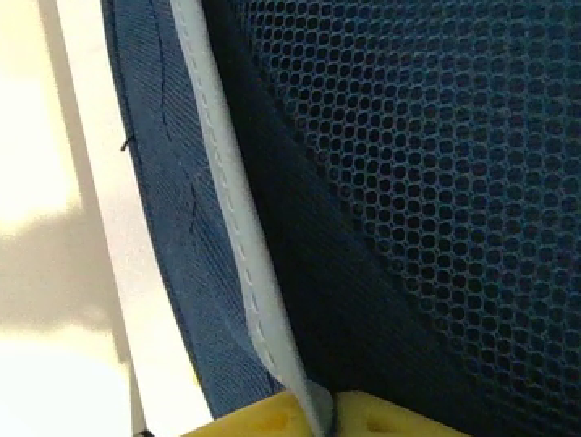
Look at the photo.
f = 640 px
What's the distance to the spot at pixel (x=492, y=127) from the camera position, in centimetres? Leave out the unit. 7.7
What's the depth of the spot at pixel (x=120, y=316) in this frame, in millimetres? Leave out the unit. 630
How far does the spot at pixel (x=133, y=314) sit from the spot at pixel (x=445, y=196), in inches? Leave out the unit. 19.3
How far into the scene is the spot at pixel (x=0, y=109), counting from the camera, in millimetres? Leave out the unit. 524
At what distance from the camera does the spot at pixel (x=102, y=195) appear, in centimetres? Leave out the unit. 50.9
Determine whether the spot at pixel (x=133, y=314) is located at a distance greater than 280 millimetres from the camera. Yep
